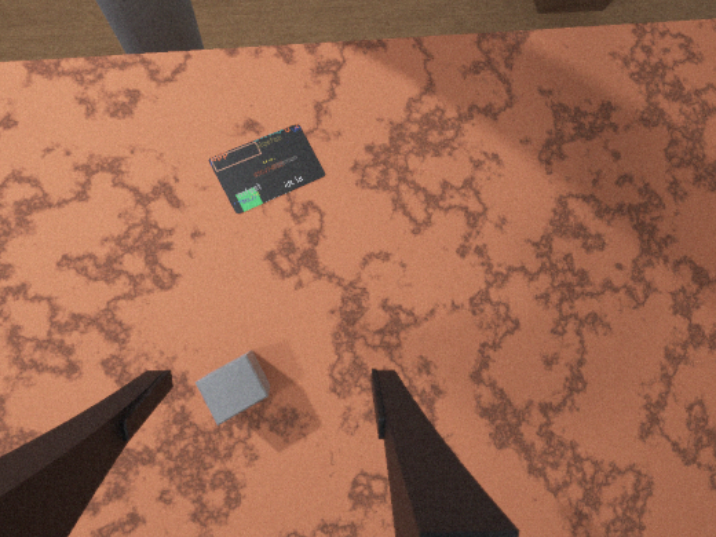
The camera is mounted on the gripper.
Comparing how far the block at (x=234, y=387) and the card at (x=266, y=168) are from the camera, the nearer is the block.
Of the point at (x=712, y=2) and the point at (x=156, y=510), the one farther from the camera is the point at (x=712, y=2).
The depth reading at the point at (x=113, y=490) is 25.7 cm.
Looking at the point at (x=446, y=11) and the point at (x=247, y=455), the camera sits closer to the point at (x=247, y=455).
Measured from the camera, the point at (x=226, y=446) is 27.7 cm away.
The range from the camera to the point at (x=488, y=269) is 34.7 cm.
